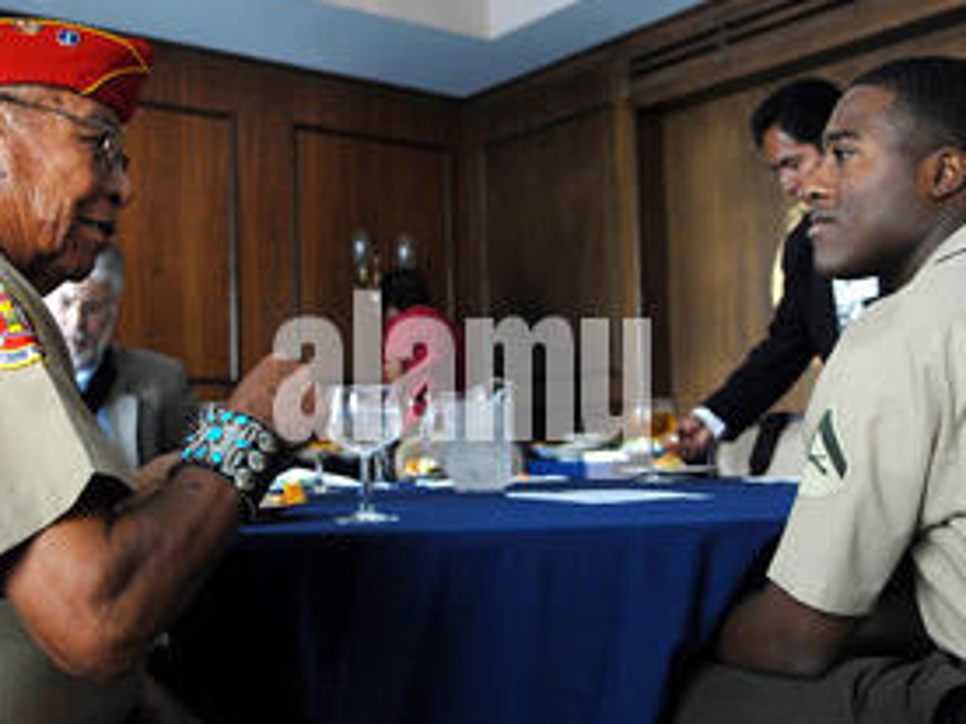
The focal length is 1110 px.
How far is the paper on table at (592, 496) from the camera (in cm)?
171.1
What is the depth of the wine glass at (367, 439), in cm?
138.7
